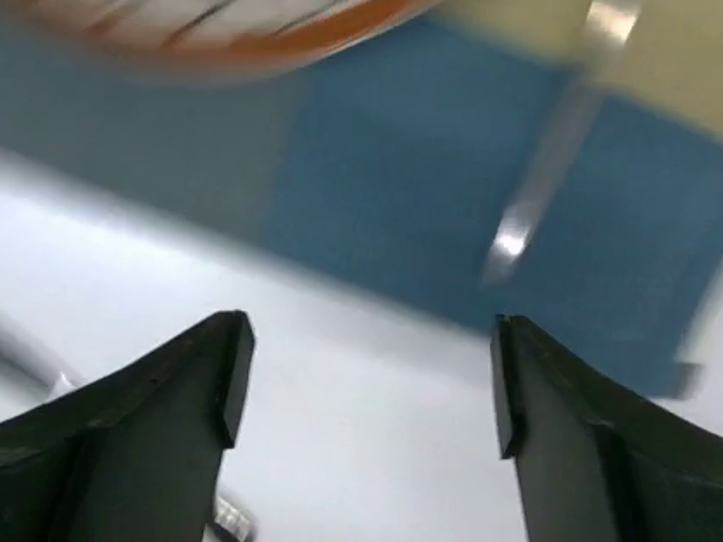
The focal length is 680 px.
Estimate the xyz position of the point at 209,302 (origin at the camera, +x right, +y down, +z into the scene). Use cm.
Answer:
(-5.9, 1.2, 27.1)

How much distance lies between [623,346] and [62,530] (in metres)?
0.236

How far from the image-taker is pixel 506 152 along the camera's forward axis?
0.787 ft

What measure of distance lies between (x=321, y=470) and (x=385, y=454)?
2.9 cm

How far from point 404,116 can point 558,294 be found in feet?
0.301

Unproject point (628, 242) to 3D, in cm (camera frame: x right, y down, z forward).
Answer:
(10.1, -1.1, 25.1)

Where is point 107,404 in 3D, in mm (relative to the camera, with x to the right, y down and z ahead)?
(-35, 18, 96)

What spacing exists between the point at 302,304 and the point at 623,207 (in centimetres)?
12.8

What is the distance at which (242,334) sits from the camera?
15.8 cm

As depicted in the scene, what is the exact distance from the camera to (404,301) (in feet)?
0.871

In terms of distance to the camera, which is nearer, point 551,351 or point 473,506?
point 551,351

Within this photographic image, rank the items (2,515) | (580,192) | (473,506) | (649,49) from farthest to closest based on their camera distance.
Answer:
1. (473,506)
2. (580,192)
3. (649,49)
4. (2,515)

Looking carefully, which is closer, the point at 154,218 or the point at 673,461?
the point at 673,461

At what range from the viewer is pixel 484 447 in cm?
29.4

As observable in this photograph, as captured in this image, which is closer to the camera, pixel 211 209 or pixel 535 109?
pixel 535 109

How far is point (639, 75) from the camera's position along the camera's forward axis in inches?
8.91

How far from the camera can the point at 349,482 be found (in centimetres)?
30.4

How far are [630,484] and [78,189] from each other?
0.764ft

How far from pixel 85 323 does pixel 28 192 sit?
0.185ft

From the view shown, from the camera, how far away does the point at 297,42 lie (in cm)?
19.6

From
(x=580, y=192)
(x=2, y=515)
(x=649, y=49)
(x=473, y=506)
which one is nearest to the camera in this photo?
(x=2, y=515)

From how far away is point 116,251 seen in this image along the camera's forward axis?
0.864 ft

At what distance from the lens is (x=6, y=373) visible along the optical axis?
28.7 centimetres
